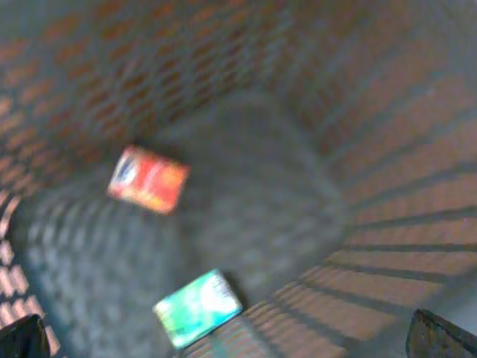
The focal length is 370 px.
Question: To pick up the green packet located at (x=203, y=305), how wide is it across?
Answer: roughly 0.051 m

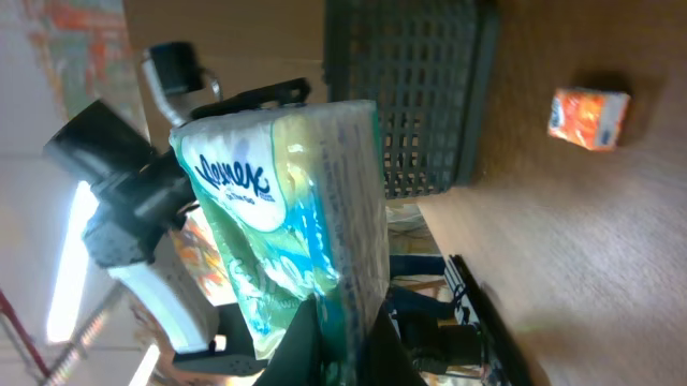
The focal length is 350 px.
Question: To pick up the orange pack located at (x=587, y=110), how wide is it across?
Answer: roughly 0.070 m

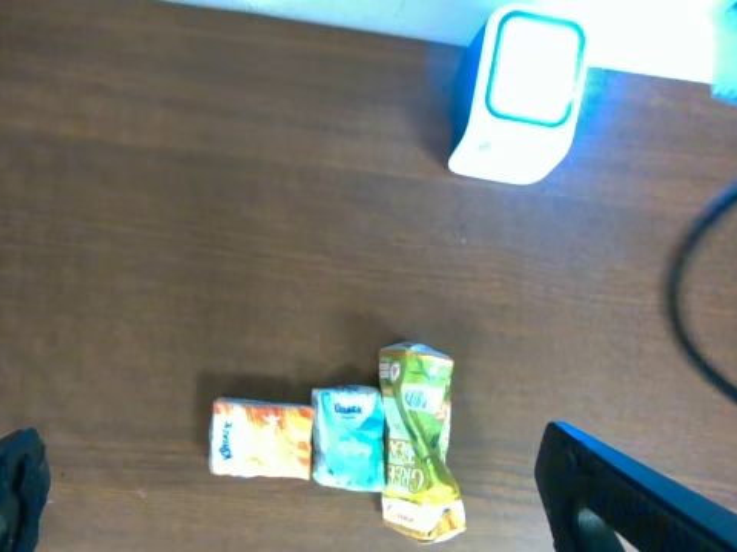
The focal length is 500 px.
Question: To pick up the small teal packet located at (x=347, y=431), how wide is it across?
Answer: roughly 0.051 m

